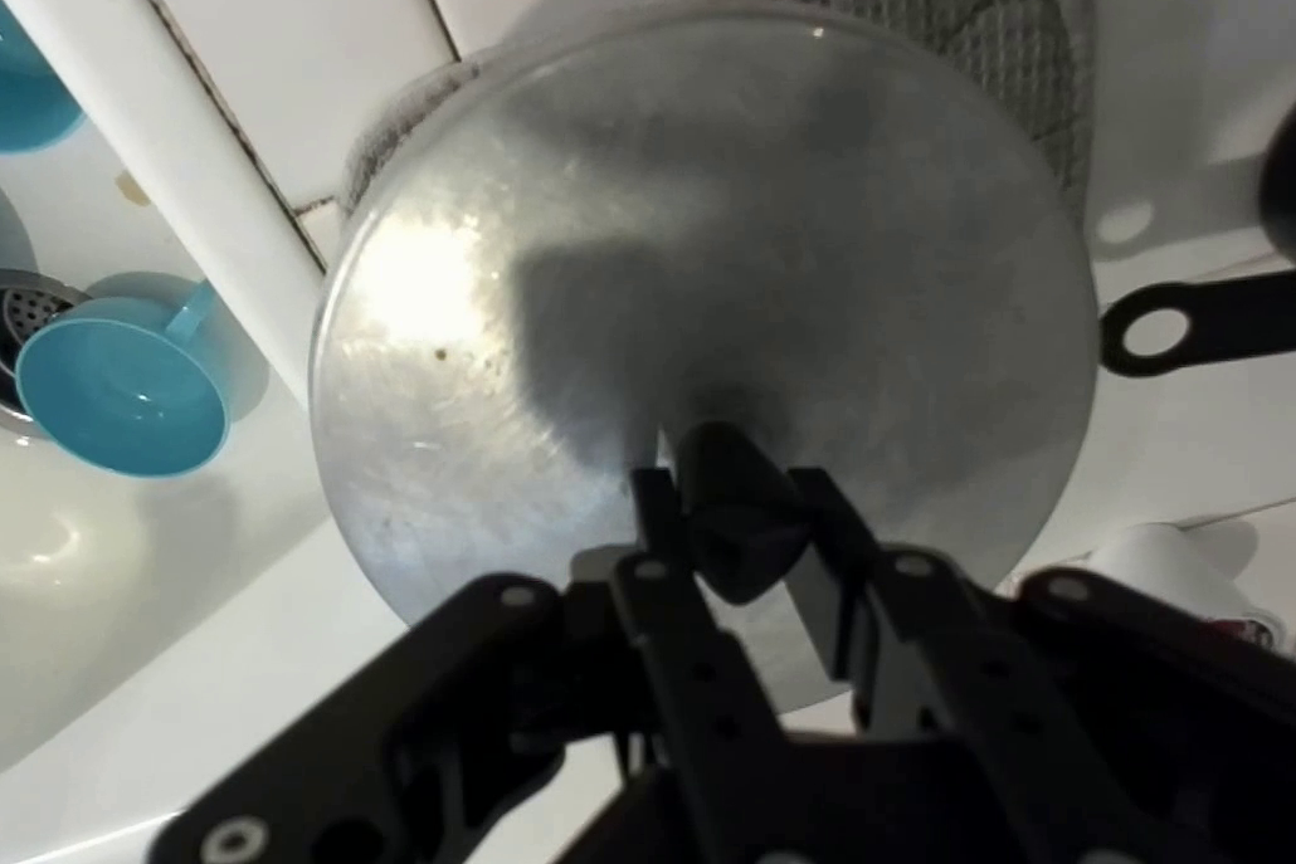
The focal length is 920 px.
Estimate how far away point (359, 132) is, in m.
0.222
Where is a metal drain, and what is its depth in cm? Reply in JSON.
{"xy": [29, 299], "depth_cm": 46.2}
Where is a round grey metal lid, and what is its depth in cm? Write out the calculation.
Pixel: (717, 220)
Edges: (320, 327), (1090, 278)
Apparent size = √((1090 − 320)² + (327 − 278)²) = 772 px
Actual size ≈ 13.7 cm
Depth = focal length × actual size / apparent size = 920 × 13.7 / 772 = 16.3 cm
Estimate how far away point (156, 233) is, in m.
0.443
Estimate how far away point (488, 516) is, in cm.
18.2
